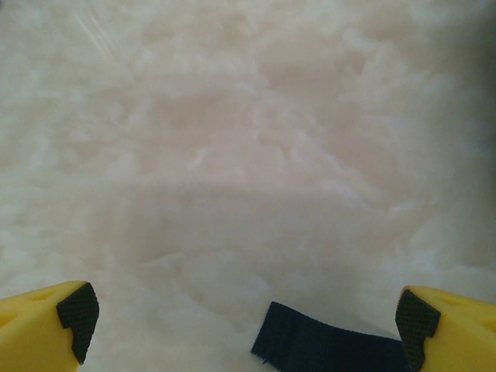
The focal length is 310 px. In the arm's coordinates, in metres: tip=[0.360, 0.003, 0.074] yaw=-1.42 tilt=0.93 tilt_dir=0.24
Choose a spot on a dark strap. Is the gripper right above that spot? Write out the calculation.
Dark strap: at (325, 347)
Spot straight below the gripper: (260, 315)
Gap right in the image: about 0.030 m
Gap up in the image: about -0.014 m
Image right, in the arm's axes = (cos(yaw), sin(yaw)) = (cos(-1.42), sin(-1.42)) = (0.150, -0.989)
Image up, in the arm's axes = (-sin(yaw), cos(yaw)) = (0.989, 0.150)
Move = gap right * image right + gap up * image up = 0.030 * (0.150, -0.989) + (-0.014) * (0.989, 0.150) = (-0.009, -0.032) m
New position = tip + move = (0.360, 0.003) + (-0.009, -0.032) = (0.351, -0.029) m
Length of the move = sqrt((-0.009)^2 + (-0.032)^2) = 0.033 m
Lined up (within 0.02 m)? 0.033 >= 0.02, so no
